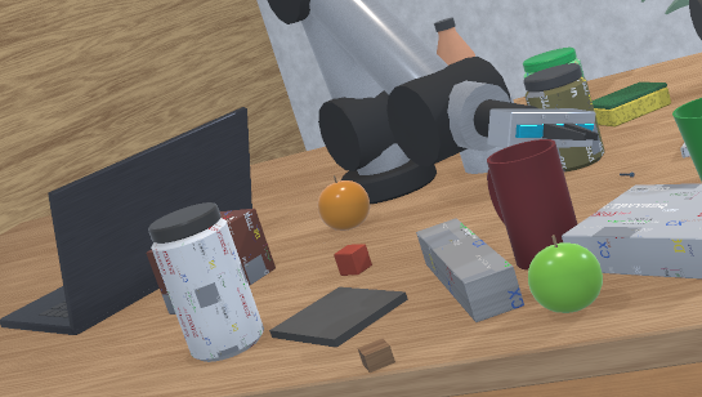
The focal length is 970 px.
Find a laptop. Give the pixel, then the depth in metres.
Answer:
[123,215], 1.162 metres

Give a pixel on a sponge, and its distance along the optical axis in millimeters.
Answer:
(630, 103), 1327 millimeters

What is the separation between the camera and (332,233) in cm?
124.9

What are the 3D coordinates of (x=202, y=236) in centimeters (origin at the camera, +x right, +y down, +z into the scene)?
(-14.0, 3.6, 91.0)

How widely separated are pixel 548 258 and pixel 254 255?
457mm

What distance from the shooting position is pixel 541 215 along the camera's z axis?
0.895 meters

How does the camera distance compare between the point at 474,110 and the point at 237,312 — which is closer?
the point at 237,312

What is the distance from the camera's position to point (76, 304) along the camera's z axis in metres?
1.150

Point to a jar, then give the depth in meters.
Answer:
(206, 282), 0.915 meters

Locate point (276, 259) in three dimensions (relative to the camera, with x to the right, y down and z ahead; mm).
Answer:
(-94, 77, 1216)

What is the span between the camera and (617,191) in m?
1.063

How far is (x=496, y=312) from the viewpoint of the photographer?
0.841 m

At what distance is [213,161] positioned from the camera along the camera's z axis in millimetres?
1256

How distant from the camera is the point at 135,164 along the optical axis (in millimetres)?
1151

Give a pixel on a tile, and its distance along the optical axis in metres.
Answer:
[338, 316], 0.933 metres

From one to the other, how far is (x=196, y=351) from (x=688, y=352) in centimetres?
45.6

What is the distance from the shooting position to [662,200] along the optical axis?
883mm

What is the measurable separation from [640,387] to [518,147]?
1.627 metres

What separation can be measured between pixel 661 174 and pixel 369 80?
1.385 feet
